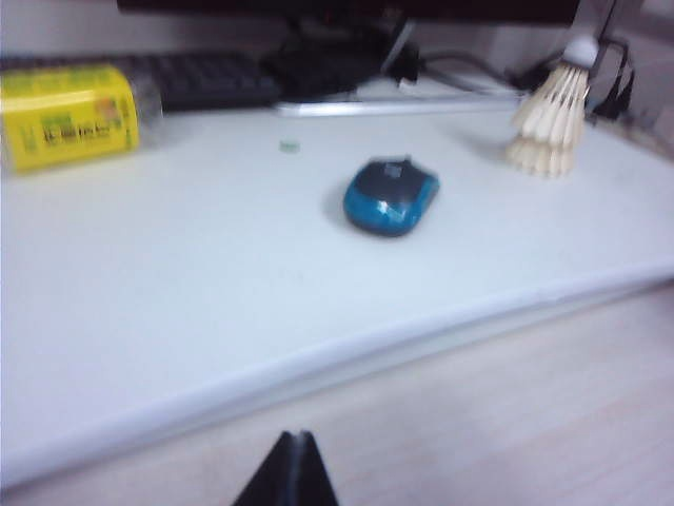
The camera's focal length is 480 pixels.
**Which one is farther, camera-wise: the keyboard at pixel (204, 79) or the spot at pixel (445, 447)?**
the keyboard at pixel (204, 79)

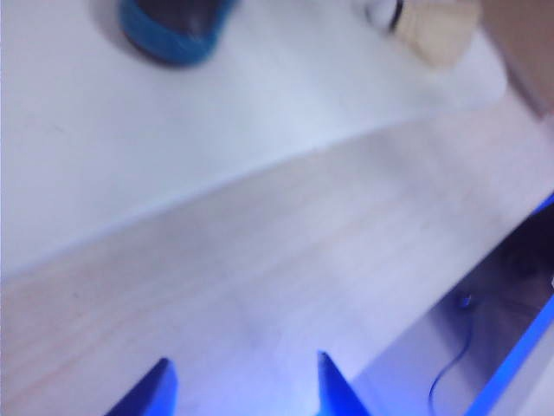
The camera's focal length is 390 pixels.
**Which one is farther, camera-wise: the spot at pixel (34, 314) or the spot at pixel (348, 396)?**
the spot at pixel (34, 314)

